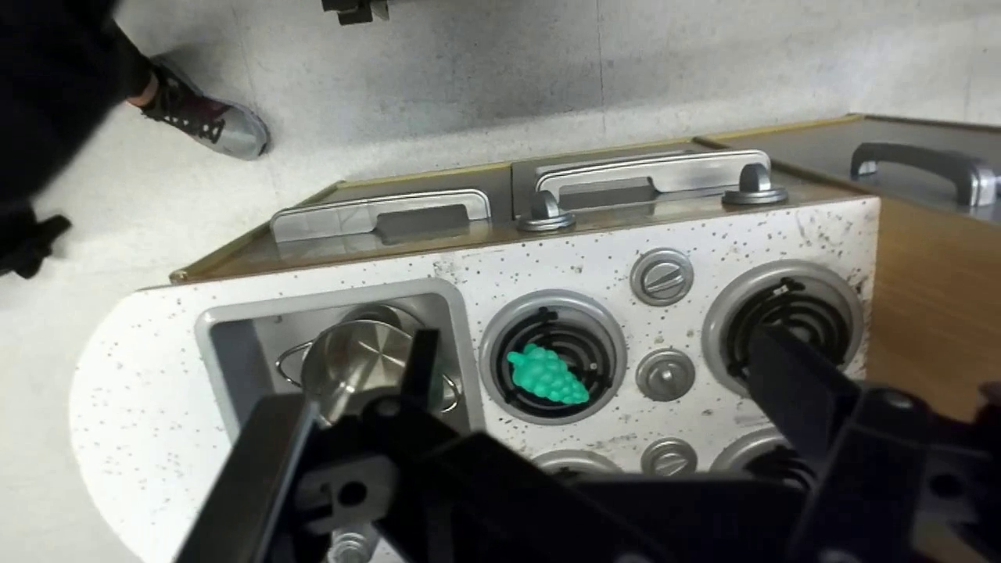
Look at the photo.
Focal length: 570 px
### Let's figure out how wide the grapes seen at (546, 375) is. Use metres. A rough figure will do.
Approximately 0.04 m.

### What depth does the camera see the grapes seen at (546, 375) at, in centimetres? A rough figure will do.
Roughly 47 cm from the viewpoint.

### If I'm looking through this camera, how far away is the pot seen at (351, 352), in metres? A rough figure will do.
0.56 m, roughly.

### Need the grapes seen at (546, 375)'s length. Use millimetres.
Approximately 76 mm.

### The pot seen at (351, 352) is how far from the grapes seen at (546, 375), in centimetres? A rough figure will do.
Somewhere around 20 cm.

